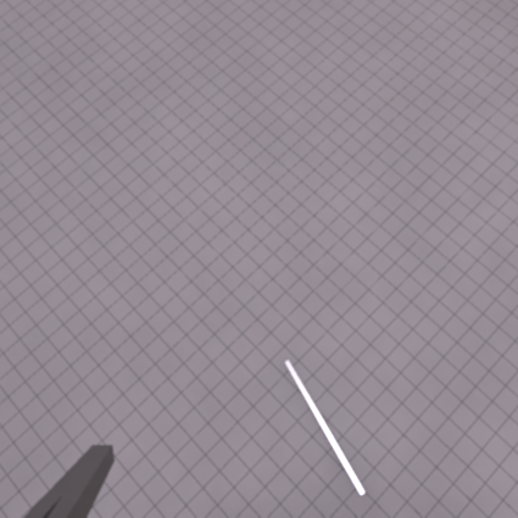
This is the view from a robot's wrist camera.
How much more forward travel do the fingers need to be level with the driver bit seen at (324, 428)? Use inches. 7 in
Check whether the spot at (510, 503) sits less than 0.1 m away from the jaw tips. nope
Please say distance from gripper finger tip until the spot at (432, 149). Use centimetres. 30 cm
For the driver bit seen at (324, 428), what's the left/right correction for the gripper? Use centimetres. left 1 cm
